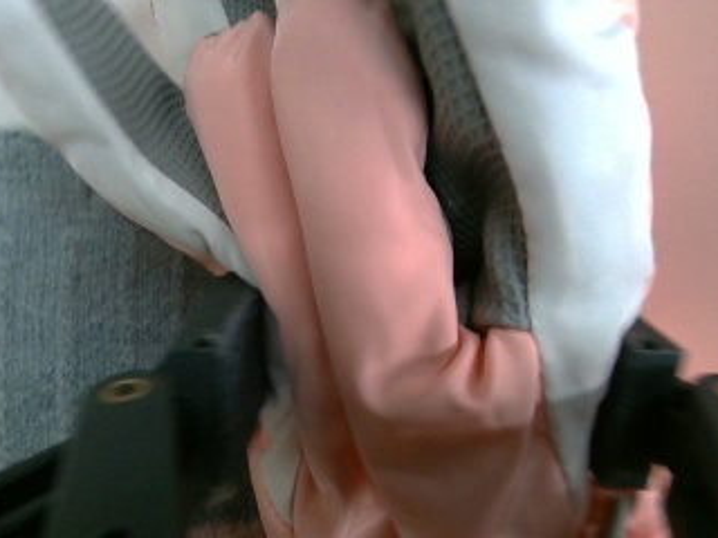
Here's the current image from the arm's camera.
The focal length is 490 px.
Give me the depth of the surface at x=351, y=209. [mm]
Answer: Roughly 71 millimeters.
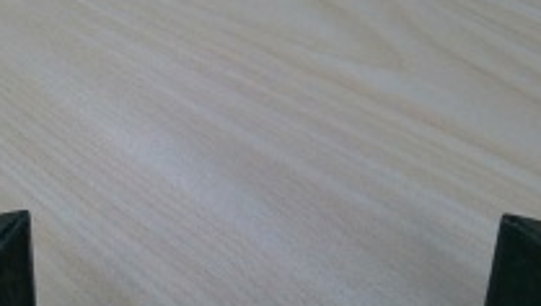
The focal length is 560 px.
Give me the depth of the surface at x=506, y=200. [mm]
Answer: Roughly 148 millimeters.
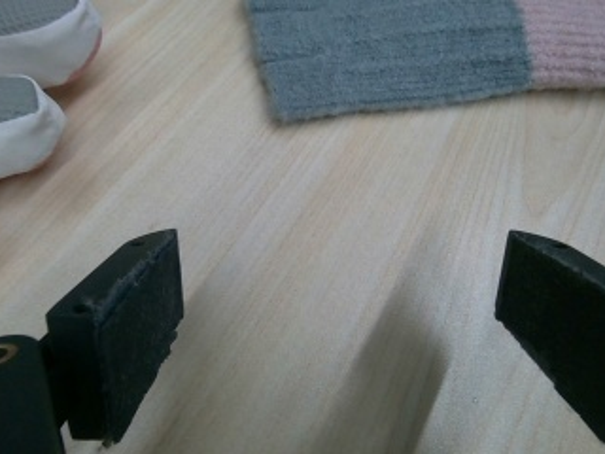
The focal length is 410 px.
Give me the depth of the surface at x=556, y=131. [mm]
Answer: Roughly 155 millimeters.
